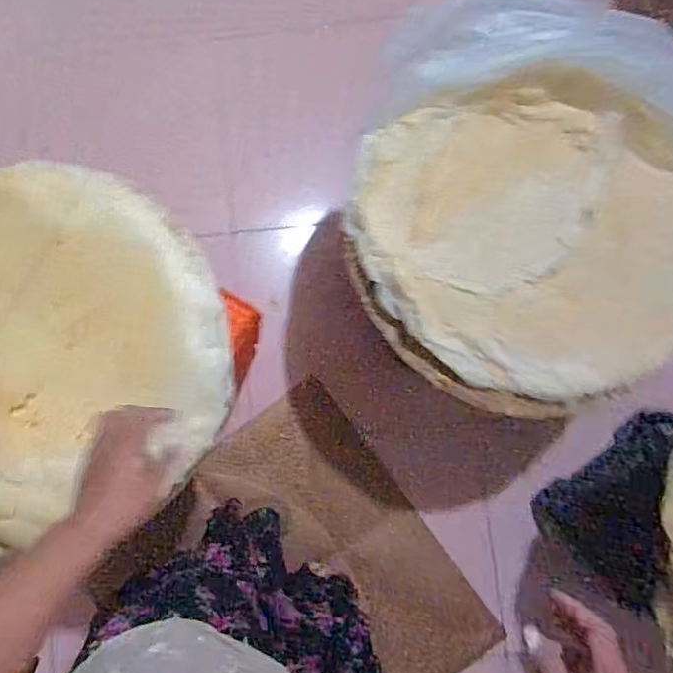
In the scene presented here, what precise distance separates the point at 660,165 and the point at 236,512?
0.86 meters

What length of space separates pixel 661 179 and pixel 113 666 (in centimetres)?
83.8

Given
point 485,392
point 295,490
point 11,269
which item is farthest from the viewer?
point 295,490

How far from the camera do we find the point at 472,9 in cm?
86.2

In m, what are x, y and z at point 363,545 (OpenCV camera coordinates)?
(0.044, 0.411, 1.170)

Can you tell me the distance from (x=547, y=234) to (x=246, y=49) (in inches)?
29.69

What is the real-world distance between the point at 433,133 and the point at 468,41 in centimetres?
14.2

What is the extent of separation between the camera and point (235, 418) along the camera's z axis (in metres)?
1.20

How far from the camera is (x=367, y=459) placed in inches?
48.19

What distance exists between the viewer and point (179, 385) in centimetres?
69.2

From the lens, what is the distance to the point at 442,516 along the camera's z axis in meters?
1.29

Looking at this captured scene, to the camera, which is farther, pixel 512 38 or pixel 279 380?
pixel 279 380

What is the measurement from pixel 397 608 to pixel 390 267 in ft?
2.28

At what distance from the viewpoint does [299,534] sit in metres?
1.16

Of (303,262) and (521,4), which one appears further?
(303,262)

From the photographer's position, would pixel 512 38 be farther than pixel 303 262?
No

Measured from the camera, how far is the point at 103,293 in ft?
2.33

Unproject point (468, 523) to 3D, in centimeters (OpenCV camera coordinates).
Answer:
(25.7, 38.5, 126.7)

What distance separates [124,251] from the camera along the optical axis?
2.352 feet

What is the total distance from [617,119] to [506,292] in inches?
11.29

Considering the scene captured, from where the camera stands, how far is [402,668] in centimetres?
109.3

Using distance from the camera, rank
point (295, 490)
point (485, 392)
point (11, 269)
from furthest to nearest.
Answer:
point (295, 490) > point (485, 392) > point (11, 269)

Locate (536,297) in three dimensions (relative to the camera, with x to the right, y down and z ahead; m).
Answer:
(0.250, -0.050, 0.821)
